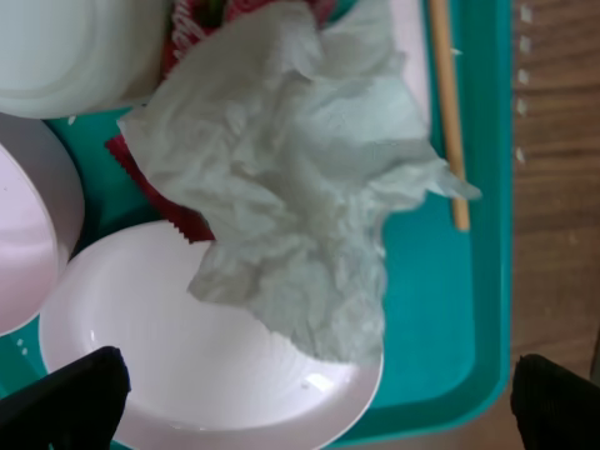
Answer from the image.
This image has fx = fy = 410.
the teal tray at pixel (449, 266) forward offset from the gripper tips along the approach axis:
0.121 m.
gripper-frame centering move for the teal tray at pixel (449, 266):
0.071 m to the right, 0.047 m down.
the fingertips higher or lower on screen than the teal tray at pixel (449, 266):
Lower.
